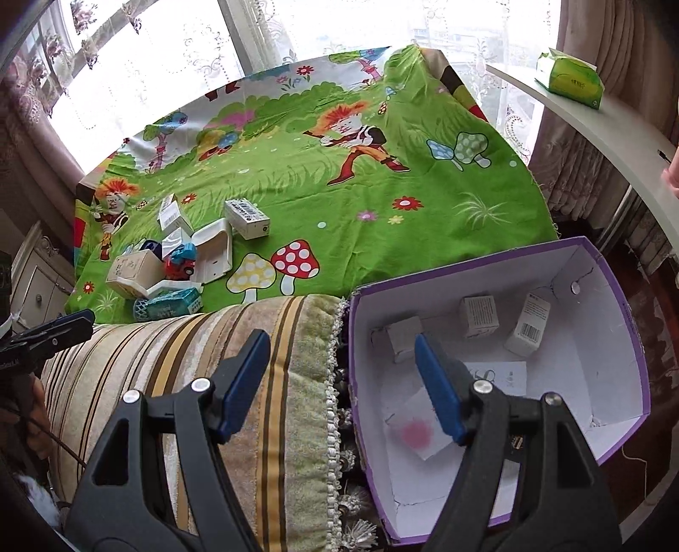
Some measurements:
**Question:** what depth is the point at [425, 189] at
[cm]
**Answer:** About 31.5 centimetres

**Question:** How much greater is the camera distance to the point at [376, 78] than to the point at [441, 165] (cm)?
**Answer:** About 16.4 centimetres

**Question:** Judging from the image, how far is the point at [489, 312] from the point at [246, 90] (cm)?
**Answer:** About 71.4 centimetres

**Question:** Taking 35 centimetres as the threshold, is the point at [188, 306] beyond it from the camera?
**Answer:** No

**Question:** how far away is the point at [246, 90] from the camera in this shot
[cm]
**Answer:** About 53.7 centimetres

